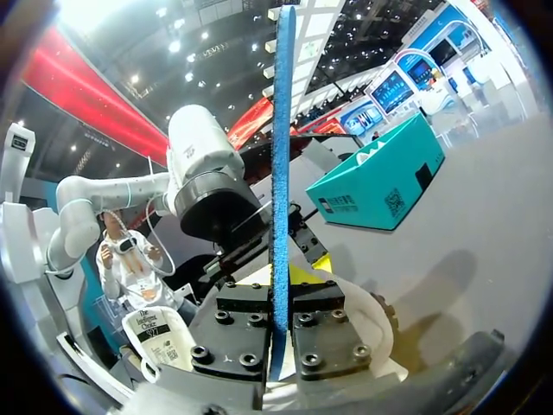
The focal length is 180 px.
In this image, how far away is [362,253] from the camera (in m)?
0.310

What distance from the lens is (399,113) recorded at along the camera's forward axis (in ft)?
17.032

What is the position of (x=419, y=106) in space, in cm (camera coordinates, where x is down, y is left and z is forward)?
(-308.3, -464.2, 421.9)

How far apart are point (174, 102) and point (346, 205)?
6.276 meters

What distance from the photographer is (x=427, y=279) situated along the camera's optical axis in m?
0.146

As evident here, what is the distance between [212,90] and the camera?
5.045 meters

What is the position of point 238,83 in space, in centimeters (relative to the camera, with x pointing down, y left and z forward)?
(-407.9, 146.8, 542.9)

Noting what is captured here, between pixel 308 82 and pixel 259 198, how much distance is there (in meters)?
6.475

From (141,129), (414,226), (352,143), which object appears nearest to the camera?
(414,226)

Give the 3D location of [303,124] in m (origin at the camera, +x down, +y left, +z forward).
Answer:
(-3.068, -0.957, 7.120)

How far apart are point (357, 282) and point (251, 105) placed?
24.774 ft

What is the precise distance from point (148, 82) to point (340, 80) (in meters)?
7.546

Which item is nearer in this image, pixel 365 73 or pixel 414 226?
pixel 414 226

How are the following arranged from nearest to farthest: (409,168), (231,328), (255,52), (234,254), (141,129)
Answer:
(231,328) < (234,254) < (409,168) < (141,129) < (255,52)

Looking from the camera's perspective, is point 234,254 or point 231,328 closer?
point 231,328

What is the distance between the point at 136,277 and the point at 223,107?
6529mm

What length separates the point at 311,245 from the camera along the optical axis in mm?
171

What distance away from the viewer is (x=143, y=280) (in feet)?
2.750

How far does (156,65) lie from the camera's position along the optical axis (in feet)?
10.348

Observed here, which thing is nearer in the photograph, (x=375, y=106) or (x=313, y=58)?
(x=313, y=58)

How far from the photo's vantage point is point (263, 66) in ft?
17.188

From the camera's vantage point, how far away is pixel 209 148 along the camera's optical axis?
0.709ft

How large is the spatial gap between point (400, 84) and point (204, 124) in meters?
7.068
